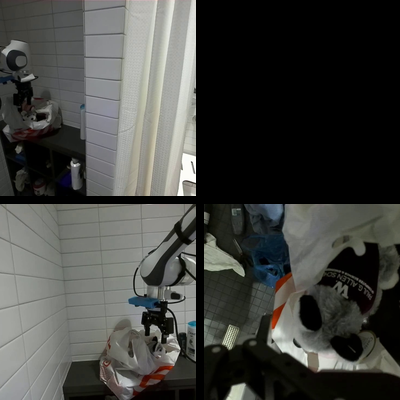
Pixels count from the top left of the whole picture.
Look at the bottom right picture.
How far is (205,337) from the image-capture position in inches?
51.06

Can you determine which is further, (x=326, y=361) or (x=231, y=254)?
(x=231, y=254)

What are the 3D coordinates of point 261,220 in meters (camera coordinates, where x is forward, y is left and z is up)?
(1.118, 0.227, 0.461)

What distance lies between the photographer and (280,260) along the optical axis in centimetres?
107.4

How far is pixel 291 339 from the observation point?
0.784 feet

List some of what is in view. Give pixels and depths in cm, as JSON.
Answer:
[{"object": "doll", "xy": [333, 310], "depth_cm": 18.5}]

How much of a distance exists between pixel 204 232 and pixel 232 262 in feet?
0.732

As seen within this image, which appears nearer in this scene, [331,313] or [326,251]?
[326,251]

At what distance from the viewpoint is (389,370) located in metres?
0.215

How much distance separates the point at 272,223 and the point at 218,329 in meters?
0.751

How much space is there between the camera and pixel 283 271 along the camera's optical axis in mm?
1032

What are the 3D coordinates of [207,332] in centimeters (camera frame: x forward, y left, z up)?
(128.9, 62.6, -20.1)

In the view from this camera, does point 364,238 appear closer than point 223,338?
Yes

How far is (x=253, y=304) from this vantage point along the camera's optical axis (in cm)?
126.8

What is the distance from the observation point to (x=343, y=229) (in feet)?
0.393

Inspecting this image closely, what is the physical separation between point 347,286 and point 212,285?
46.87 inches

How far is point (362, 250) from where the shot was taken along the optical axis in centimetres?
19.3

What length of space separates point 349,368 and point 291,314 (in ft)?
0.287
